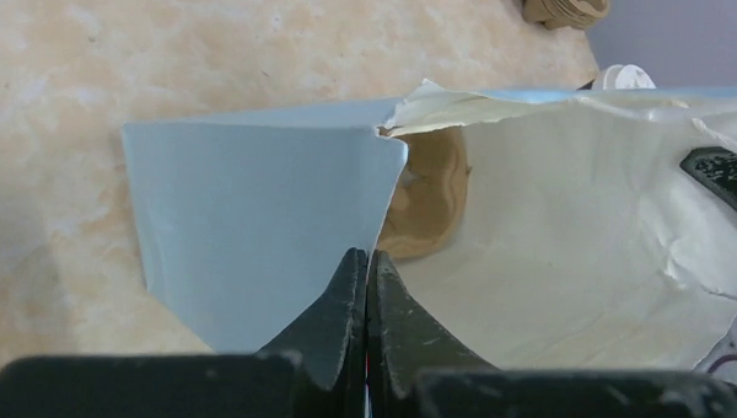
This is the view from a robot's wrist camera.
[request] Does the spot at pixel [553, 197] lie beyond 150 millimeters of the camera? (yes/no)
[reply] yes
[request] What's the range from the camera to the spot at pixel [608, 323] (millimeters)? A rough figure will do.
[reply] Approximately 294 millimeters.
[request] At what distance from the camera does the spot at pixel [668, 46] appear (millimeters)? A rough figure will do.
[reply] It's about 731 millimeters away.
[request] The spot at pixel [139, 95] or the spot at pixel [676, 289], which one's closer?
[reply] The spot at pixel [676, 289], it seems.
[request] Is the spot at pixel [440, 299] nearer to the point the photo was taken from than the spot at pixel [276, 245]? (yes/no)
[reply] no
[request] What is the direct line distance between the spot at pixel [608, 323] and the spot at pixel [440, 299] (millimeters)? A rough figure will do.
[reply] About 96 millimeters, straight-line.
